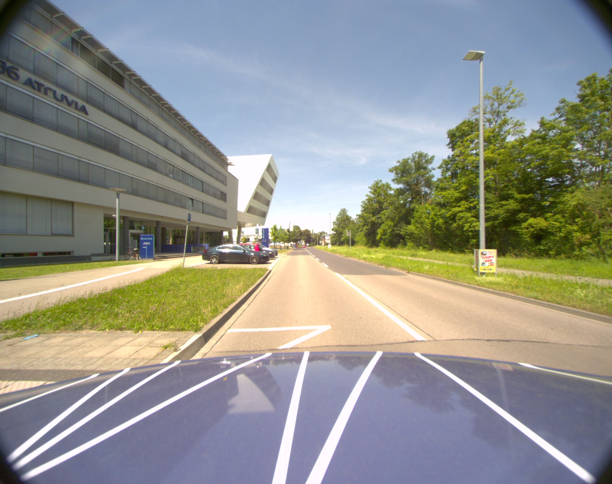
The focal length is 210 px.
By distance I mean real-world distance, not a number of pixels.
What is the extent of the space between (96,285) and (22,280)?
3829 mm

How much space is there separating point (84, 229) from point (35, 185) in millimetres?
4193

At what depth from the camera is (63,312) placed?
421 centimetres

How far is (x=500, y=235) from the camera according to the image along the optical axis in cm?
2150

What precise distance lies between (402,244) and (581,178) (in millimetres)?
24091

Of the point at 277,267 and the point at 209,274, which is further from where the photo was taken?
the point at 277,267

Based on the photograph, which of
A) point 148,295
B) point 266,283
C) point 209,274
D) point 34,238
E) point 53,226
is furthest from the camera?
point 53,226

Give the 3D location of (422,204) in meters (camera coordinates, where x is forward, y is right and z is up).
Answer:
(36.19, 19.45, 6.77)

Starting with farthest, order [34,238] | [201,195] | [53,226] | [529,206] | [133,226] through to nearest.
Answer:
1. [201,195]
2. [133,226]
3. [529,206]
4. [53,226]
5. [34,238]

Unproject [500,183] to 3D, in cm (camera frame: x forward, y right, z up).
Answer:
(1862, 1679, 527)

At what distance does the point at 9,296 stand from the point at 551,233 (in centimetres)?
3107

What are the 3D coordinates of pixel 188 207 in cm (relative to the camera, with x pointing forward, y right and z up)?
(3026, -1677, 514)

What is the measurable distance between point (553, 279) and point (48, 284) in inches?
682

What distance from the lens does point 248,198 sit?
182 ft

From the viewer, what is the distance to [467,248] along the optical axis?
80.1 ft

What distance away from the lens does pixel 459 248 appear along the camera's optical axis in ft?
79.4

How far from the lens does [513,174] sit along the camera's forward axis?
59.8ft

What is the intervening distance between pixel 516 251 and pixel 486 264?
1407 centimetres

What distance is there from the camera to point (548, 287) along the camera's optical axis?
20.7 feet

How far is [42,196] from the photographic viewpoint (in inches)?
576

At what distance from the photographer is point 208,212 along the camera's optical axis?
34.9 meters

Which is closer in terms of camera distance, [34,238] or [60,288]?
[60,288]

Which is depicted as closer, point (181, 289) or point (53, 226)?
point (181, 289)
